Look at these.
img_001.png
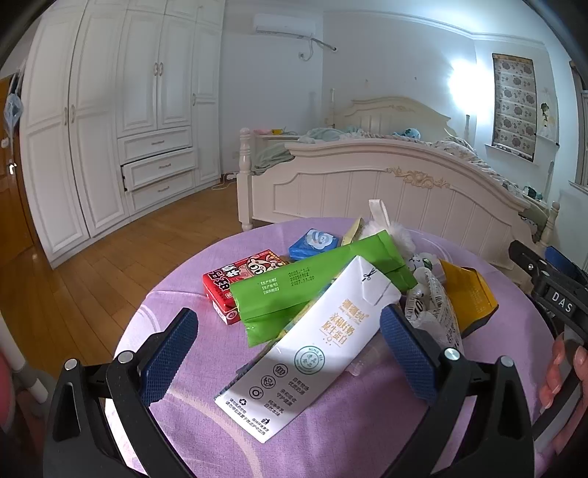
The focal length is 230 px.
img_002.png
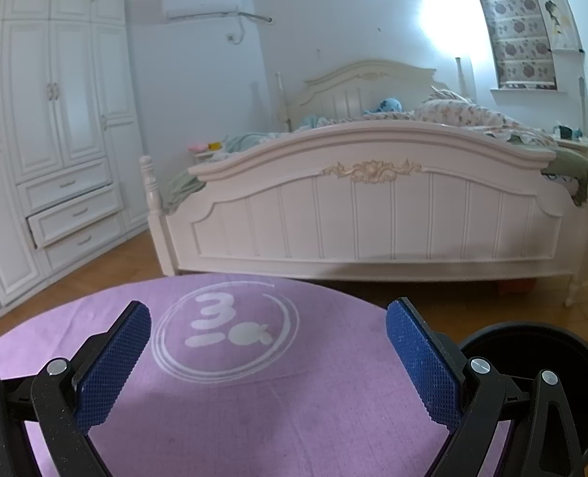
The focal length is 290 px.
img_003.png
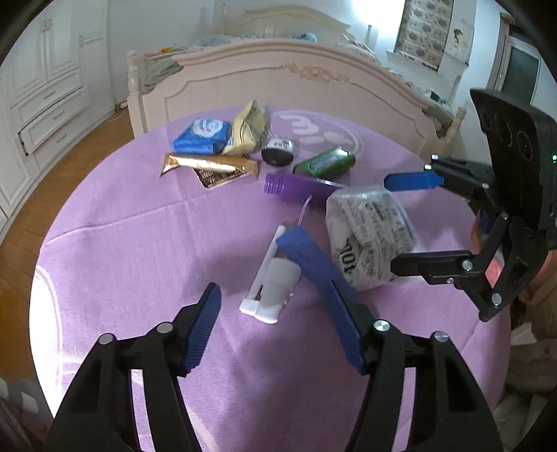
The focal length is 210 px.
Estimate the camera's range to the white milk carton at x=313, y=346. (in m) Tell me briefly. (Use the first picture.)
Maybe 0.116m.

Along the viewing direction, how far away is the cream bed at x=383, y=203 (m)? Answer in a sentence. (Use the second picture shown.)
Its depth is about 0.950m.

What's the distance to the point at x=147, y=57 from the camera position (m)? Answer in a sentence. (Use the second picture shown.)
The depth is 2.185m.

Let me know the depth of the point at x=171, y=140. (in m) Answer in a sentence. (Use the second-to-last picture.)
I'd estimate 2.574m.

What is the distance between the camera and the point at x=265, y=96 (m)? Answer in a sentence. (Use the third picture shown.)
It's about 0.898m away.

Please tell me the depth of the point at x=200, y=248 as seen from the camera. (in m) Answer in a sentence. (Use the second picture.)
I'd estimate 1.261m.

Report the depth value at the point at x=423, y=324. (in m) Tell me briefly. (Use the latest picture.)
Close to 0.130m.

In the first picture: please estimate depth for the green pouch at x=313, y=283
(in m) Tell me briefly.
0.190m, roughly.

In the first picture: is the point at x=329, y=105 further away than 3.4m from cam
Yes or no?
No.

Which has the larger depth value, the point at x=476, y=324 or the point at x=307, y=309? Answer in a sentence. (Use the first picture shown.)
The point at x=476, y=324 sits farther back.

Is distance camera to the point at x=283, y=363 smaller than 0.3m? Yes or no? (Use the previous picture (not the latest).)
Yes.

